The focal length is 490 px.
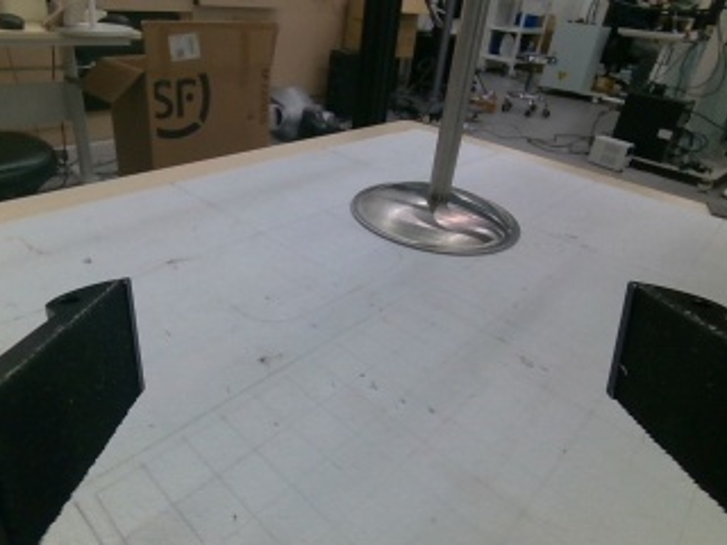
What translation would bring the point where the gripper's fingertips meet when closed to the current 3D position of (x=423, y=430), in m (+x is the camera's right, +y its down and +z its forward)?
(0.026, 0.067, 0.119)

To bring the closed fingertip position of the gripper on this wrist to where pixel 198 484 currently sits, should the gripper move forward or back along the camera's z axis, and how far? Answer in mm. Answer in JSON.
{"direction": "forward", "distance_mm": 74}

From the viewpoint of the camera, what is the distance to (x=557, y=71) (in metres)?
4.08

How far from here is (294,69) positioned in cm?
300.0

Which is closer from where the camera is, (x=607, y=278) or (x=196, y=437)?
(x=196, y=437)

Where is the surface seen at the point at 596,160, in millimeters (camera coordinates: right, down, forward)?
(1386, -674, 3057)

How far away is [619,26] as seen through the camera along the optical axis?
377.4 centimetres

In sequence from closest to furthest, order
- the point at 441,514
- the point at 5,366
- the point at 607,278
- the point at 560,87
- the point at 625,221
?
the point at 5,366, the point at 441,514, the point at 607,278, the point at 625,221, the point at 560,87

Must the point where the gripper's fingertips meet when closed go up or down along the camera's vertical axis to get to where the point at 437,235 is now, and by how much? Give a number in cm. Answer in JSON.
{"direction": "up", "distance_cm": 3.8}

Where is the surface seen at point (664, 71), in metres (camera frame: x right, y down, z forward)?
(1.913, -1.286, 3.286)

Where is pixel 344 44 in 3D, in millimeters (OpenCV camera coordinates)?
(-132, -1500, 3216)

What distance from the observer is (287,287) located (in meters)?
0.33

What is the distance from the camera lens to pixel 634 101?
297.0cm

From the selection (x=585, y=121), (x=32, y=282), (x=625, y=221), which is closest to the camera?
(x=32, y=282)

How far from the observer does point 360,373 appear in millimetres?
261

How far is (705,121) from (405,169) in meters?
3.30

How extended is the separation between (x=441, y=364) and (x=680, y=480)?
116mm

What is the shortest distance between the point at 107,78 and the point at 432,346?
1692 millimetres

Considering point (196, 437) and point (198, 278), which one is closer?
point (196, 437)

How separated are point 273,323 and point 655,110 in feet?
10.75

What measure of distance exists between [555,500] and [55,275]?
1.011ft

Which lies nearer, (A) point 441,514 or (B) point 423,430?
(A) point 441,514

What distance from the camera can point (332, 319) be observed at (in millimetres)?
303

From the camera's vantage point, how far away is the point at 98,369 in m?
0.07

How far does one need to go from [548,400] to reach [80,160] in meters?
2.00

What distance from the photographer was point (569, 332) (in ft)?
1.07

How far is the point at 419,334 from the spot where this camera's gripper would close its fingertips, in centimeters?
19.3
